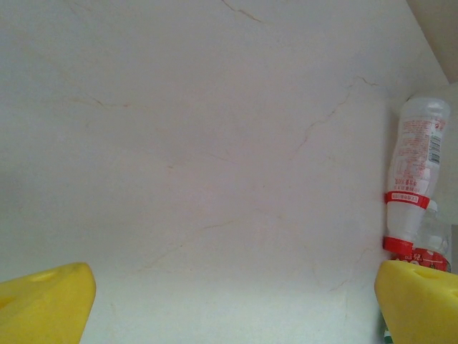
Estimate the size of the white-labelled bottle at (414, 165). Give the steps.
Real span ≈ 20.2 cm
Edges: (398, 253), (427, 97)
Span in the image = √((427 - 398)² + (253 - 97)²) = 159 px
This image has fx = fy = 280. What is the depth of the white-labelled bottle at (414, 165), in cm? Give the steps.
Depth = focal length × real span / span in the image = 280 × 20.2 / 159 = 35.6 cm
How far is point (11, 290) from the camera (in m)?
0.072
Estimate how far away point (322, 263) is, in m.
0.266
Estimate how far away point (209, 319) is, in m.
0.179
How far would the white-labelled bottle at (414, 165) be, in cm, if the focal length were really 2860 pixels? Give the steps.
Depth = focal length × real span / span in the image = 2860 × 20.2 / 159 = 363.3 cm
